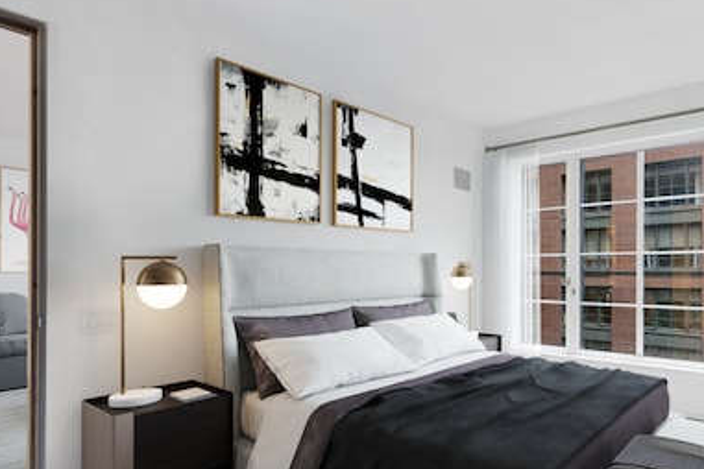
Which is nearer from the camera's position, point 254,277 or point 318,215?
point 254,277

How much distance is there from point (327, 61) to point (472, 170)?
2.13 meters

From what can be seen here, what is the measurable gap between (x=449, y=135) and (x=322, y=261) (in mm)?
2193

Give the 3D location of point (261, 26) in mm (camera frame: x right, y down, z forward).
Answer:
(-544, -1299, 3306)

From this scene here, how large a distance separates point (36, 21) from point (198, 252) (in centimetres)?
134

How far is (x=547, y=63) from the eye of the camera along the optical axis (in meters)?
3.64

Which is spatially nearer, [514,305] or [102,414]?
[102,414]

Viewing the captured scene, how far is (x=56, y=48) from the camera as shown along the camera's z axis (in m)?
2.62

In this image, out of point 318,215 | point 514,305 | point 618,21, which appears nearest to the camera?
point 618,21

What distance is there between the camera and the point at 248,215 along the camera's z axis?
3.30 m

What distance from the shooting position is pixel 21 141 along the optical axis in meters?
6.18

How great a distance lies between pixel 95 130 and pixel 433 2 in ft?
6.40

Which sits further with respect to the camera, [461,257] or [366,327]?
[461,257]

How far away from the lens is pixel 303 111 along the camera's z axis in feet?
11.9

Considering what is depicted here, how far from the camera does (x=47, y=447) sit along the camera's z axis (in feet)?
8.21

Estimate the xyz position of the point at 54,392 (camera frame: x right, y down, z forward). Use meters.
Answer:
(-1.40, 0.77, 2.53)

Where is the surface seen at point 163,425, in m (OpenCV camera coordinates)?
(-0.88, 0.92, 2.45)

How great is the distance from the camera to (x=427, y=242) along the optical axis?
15.2ft

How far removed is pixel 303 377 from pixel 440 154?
2970mm

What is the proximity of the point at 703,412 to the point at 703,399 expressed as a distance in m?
0.11

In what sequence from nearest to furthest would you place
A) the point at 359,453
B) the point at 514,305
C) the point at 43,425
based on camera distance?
1. the point at 359,453
2. the point at 43,425
3. the point at 514,305

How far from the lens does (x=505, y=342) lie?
4.94 meters

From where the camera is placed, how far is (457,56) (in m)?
3.61
